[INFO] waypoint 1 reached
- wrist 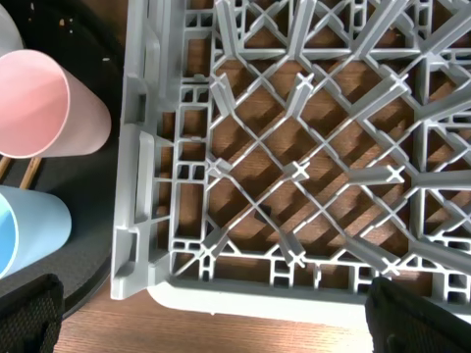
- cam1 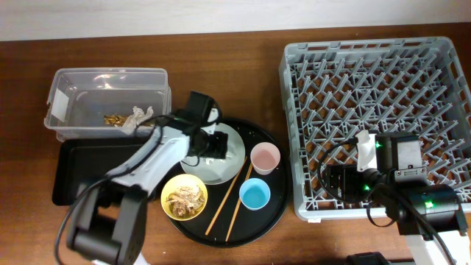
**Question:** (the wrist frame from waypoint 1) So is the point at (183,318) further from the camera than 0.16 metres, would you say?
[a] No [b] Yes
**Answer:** b

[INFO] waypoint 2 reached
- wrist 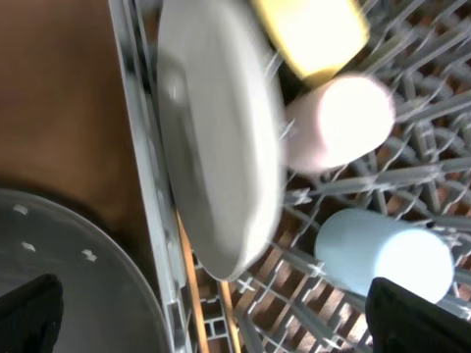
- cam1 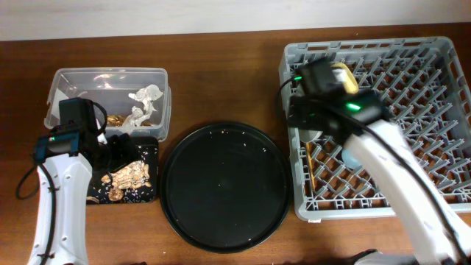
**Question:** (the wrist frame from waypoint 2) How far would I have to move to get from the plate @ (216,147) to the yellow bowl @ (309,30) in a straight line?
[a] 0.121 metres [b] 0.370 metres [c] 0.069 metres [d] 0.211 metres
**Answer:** a

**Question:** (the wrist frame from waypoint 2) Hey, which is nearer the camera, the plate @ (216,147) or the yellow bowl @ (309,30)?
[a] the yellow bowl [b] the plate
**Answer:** b

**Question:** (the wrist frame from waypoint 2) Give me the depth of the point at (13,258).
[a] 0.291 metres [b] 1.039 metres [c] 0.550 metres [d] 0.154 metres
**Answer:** a

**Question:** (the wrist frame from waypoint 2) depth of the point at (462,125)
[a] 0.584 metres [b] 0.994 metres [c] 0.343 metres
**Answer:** c

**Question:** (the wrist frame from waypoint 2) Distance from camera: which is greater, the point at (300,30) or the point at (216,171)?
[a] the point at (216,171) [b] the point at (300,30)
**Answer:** b

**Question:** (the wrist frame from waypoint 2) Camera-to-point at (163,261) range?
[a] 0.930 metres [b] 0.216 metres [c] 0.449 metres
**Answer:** b

